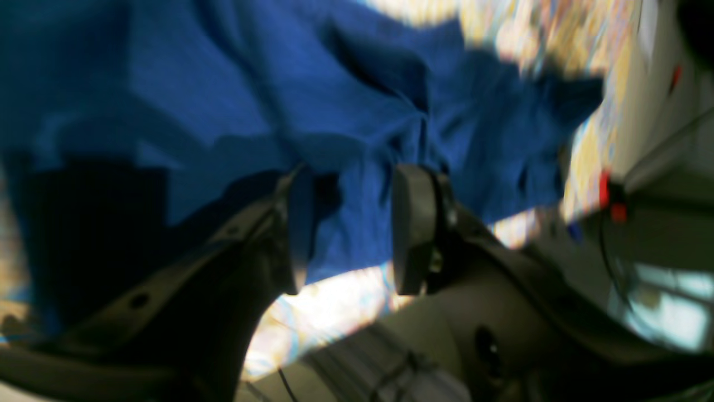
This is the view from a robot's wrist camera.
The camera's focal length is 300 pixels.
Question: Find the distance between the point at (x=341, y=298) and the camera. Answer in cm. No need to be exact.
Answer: 22 cm

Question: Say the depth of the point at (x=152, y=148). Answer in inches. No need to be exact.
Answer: 4 in

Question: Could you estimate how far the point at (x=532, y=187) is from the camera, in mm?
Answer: 329 mm

